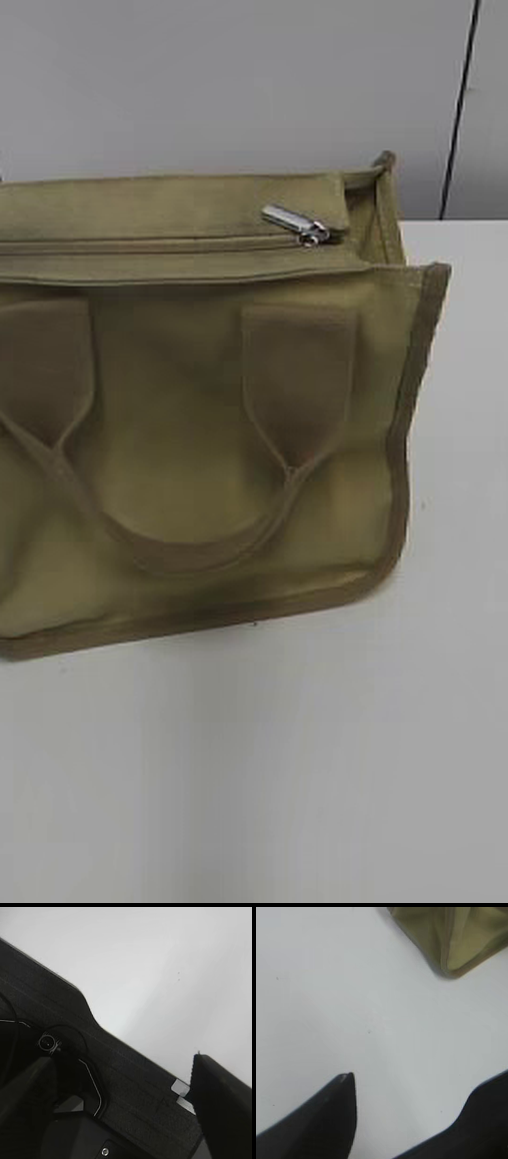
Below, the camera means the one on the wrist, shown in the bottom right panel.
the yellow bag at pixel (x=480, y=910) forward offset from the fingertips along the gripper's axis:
0.27 m
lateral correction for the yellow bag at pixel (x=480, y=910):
right
